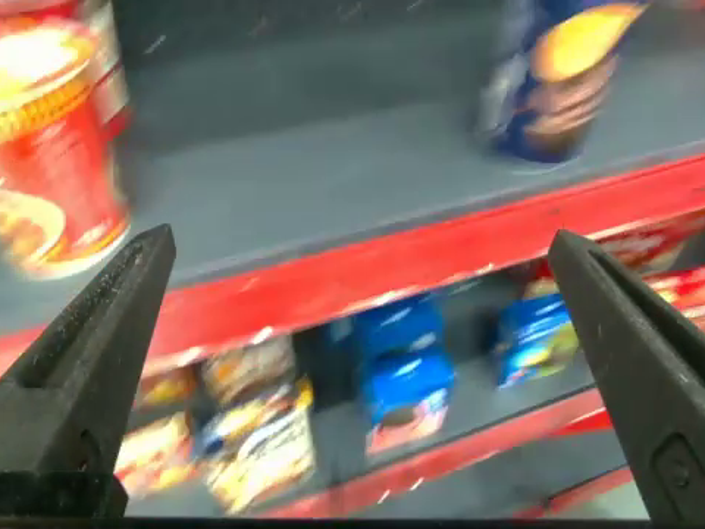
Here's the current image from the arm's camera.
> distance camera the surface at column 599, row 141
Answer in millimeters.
340 millimeters
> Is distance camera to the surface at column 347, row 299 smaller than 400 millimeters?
yes
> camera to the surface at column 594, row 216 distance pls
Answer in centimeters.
31.8 centimeters
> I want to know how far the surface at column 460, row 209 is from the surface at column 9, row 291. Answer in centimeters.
25.2 centimeters
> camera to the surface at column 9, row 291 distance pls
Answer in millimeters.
238 millimeters
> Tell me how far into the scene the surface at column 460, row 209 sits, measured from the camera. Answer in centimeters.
29.1 centimeters
